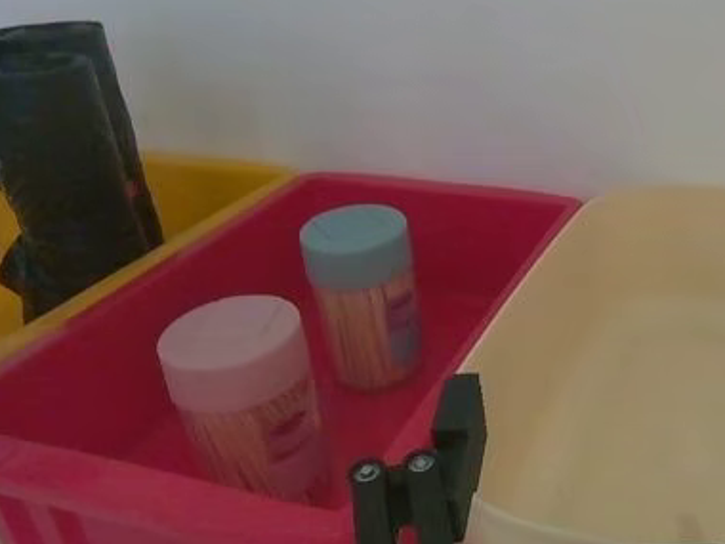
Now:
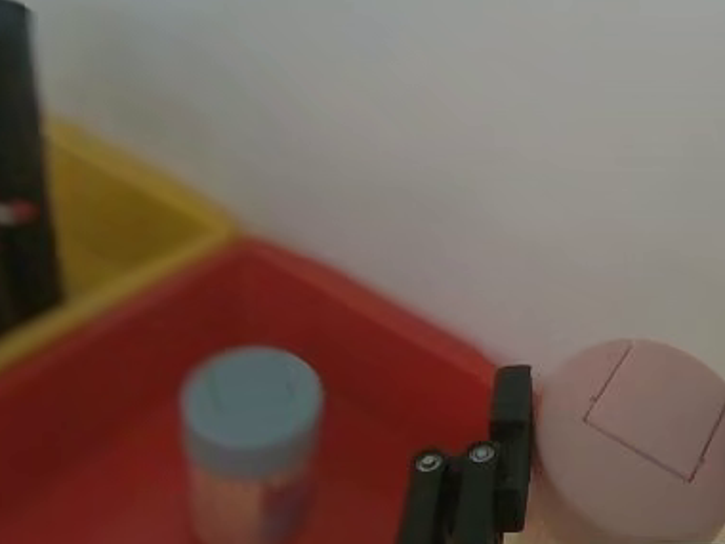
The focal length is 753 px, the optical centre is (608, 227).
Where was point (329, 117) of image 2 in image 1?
[346, 45]
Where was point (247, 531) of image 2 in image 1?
[378, 351]
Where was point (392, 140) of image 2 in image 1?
[400, 41]
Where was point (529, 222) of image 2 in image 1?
[526, 63]
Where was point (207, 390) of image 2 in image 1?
[316, 229]
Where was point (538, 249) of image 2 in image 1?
[540, 84]
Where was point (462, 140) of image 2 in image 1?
[454, 15]
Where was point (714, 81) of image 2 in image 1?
out of view
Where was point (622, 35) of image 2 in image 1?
out of view
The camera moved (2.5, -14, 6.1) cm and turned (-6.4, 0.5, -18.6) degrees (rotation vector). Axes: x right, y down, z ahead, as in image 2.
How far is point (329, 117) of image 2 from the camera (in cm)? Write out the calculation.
In image 1: (346, 45)
Lens distortion: small
Corrected for the turn = (346, 45) rotated by (6.4, -0.5, 18.6) degrees = (417, -126)
Parallax in y = -126 - 117 = -243 px
Pixels from centre = -126 - 227 = -353 px
Depth = (focal length * move down - pixels from centre * move ahead) / parallax = (753 * (-14) - (-353) * 6.1) / (-243) = (-10542 - (-2153.3)) / (-243) = -8388.7 / (-243) = 34.5 cm
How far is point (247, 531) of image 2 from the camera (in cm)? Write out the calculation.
In image 1: (378, 351)
Lens distortion: small
Corrected for the turn = (378, 351) rotated by (6.4, -0.5, 18.6) degrees = (358, 187)
Parallax in y = 187 - 531 = -344 px
Pixels from centre = 187 - 227 = -40 px
Depth = (focal length * move down - pixels from centre * move ahead) / parallax = (753 * (-14) - (-40) * 6.1) / (-344) = (-10542 - (-244)) / (-344) = -10298 / (-344) = 29.9 cm
